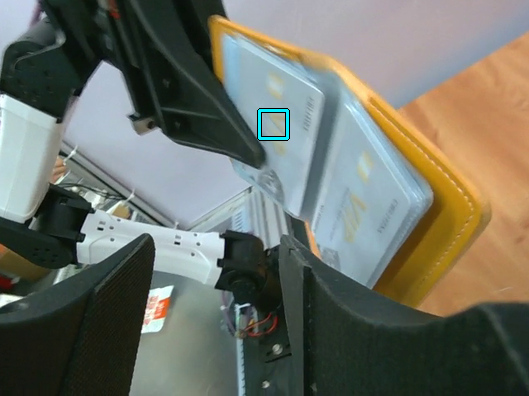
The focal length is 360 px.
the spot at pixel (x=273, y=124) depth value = 18 centimetres.
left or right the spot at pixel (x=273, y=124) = Right.
